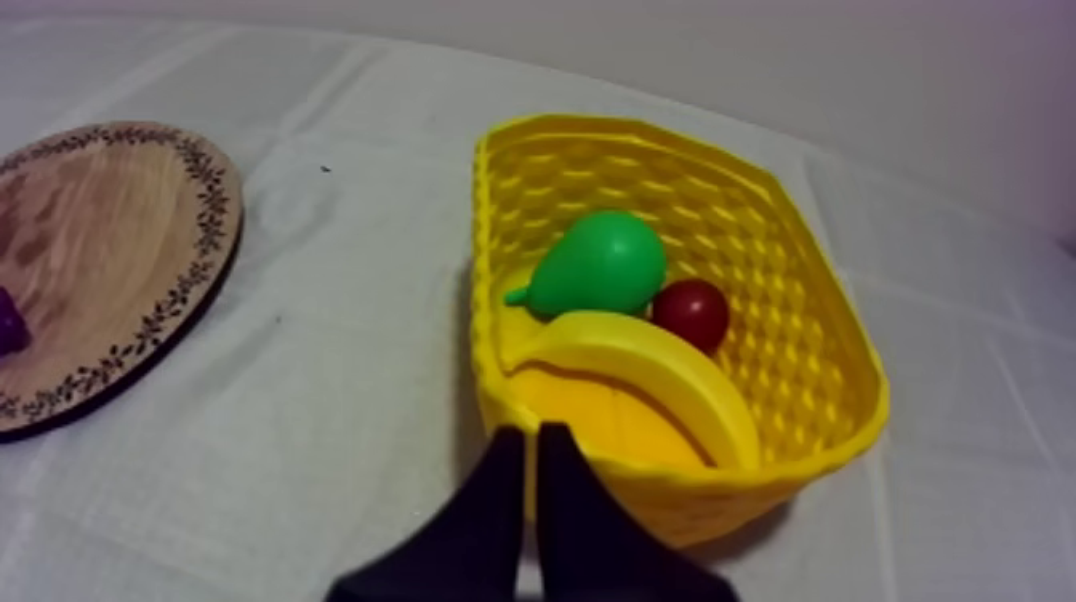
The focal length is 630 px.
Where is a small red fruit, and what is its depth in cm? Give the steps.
Position in the image: (692, 309)
Opposite edges: (661, 291), (728, 330)
Apparent span = √((728 − 661)² + (330 − 291)²) = 78 px
Real span ≈ 4.4 cm
Depth = focal length × real span / apparent span = 630 × 4.4 / 78 = 35.5 cm
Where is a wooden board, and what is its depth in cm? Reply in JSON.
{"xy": [103, 264], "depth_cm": 31.8}
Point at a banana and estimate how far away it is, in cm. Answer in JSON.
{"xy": [673, 377], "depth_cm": 31.6}
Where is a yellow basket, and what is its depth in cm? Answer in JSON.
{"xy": [815, 345], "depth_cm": 29.4}
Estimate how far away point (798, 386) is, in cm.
29.9
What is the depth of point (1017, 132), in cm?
56.9
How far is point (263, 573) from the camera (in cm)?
22.6
